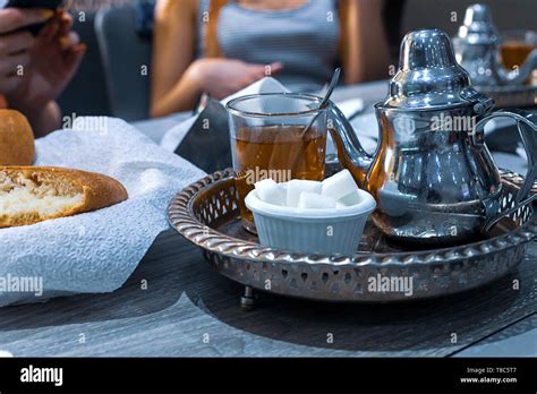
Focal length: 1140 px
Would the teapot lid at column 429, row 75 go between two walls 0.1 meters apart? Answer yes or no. yes
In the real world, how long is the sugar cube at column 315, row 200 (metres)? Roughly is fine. 0.02
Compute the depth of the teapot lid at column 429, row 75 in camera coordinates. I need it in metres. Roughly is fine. 0.74
